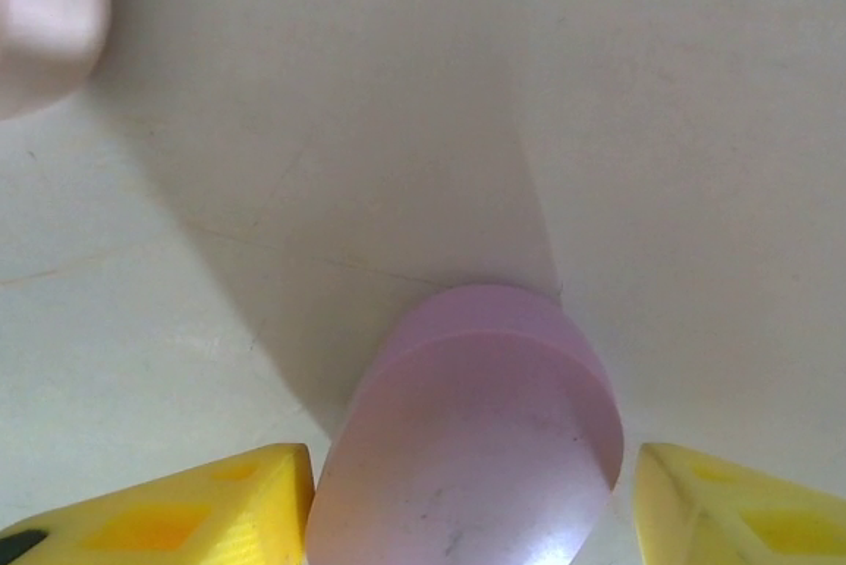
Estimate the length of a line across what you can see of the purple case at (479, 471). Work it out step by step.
Actual size: about 3.9 cm
Edge pixels: (350, 413), (596, 523)
Size in pixels = sqrt((596 - 350)^2 + (523 - 413)^2) = 269 px
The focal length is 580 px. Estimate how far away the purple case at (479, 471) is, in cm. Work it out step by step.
Distance from the camera = focal length * actual size / size in pixels = 580 * 3.9 / 269 = 8.4 cm
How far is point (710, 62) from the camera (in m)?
0.087
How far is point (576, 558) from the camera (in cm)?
11.9
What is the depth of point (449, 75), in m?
0.088
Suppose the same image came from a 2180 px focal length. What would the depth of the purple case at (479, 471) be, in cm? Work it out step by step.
Distance from the camera = focal length * actual size / size in pixels = 2180 * 3.9 / 269 = 31.6 cm
